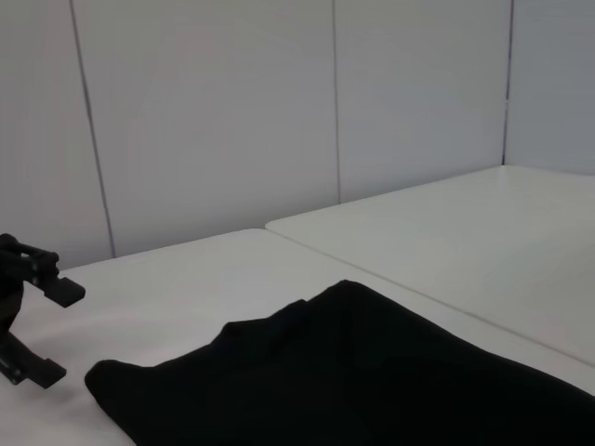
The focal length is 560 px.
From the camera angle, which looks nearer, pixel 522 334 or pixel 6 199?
pixel 522 334

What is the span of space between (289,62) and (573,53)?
0.530m

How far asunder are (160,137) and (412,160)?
0.492 metres

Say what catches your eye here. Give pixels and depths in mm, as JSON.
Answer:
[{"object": "shirt", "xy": [344, 381], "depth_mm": 428}]

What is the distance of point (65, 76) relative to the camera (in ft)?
2.394

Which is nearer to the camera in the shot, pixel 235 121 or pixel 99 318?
pixel 99 318

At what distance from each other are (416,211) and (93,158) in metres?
0.489

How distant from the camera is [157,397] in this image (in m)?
0.418

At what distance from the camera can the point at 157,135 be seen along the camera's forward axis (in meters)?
0.810

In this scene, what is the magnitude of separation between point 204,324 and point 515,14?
35.74 inches

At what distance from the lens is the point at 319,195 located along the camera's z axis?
0.986 metres

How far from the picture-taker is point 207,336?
0.522 metres

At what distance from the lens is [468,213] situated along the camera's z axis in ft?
2.859

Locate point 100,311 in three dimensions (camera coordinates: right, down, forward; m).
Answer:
(-0.212, 0.092, 0.594)

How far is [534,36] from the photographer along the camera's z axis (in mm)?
1083

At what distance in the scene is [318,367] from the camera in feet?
1.466

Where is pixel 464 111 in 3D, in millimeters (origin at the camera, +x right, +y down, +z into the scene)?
(317, -221, 1116)
